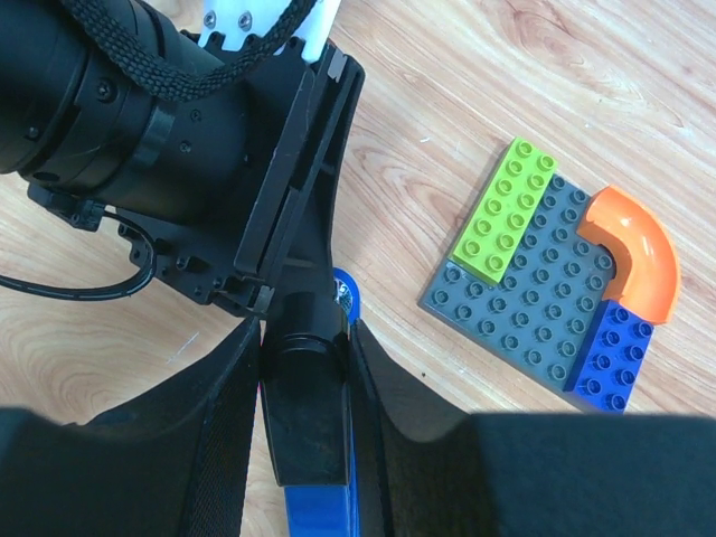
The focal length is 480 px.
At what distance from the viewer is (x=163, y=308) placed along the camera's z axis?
0.836ft

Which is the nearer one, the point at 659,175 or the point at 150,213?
the point at 150,213

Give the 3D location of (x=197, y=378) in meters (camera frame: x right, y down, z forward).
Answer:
(-0.032, 0.022, 0.093)

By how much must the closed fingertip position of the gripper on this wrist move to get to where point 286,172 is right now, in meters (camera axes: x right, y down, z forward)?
(-0.006, -0.049, 0.004)

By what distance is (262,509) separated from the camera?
0.240 metres

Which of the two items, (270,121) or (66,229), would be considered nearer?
(270,121)

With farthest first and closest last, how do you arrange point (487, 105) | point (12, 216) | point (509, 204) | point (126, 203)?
point (487, 105), point (509, 204), point (12, 216), point (126, 203)

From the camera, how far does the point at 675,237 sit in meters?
0.345

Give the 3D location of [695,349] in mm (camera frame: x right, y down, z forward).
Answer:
(217, 52, 323)

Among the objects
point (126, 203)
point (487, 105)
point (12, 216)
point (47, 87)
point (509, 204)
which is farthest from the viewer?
point (487, 105)

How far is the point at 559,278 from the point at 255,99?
0.228 meters

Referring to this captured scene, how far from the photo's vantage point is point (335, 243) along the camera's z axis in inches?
11.31

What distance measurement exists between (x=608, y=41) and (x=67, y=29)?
40.2 centimetres

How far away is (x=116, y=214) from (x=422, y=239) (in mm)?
183

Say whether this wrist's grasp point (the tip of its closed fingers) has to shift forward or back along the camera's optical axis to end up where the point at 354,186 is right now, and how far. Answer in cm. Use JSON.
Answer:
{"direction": "forward", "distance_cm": 15.2}

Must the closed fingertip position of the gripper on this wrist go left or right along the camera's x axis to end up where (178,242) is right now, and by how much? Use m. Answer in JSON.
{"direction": "left", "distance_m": 0.045}

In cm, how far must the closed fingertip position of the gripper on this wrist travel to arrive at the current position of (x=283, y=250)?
3.2

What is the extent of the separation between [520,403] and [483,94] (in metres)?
0.208

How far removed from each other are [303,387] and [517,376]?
19.8 centimetres

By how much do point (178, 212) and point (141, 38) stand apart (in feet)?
0.170

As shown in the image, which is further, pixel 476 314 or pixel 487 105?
pixel 487 105

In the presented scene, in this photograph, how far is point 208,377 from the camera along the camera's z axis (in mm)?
93

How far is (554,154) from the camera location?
13.43 inches

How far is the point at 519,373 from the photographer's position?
11.49 inches

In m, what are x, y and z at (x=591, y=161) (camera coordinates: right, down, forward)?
(0.163, -0.075, 0.347)

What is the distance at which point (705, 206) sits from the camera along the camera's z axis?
1.175 ft

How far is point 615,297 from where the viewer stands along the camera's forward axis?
0.294 meters
